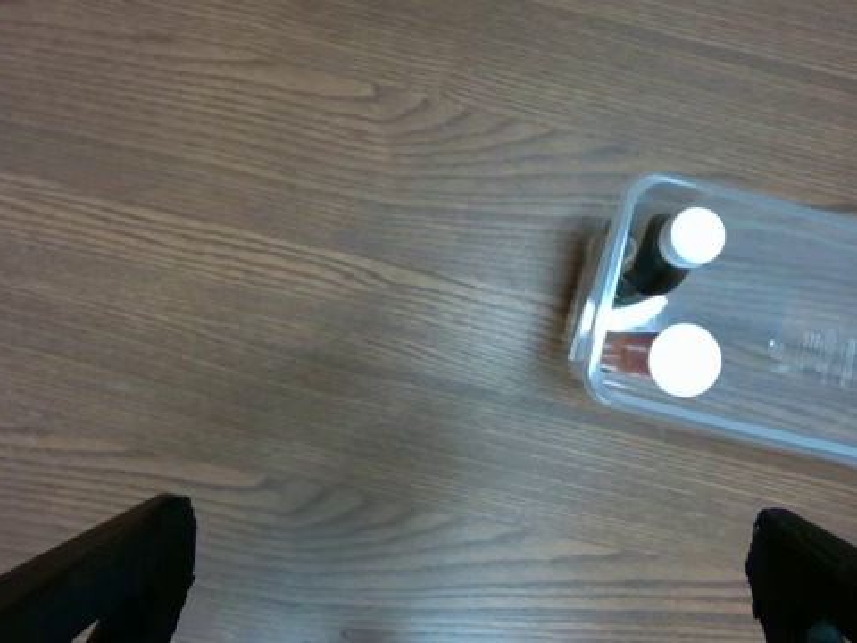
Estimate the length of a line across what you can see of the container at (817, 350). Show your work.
Actual span ≈ 17.7 cm
Edge pixels: (795, 451), (848, 217)
Span in the image = √((848 - 795)² + (451 - 217)²) = 240 px
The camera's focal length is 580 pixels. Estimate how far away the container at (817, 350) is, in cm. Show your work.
Distance = focal length · actual span / span in the image = 580 · 17.7 / 240 = 42.8 cm
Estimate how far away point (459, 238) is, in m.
0.410
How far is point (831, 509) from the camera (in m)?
0.418
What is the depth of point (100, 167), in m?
0.397
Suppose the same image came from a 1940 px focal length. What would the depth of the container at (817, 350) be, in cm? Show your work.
Distance = focal length · actual span / span in the image = 1940 · 17.7 / 240 = 143.1 cm
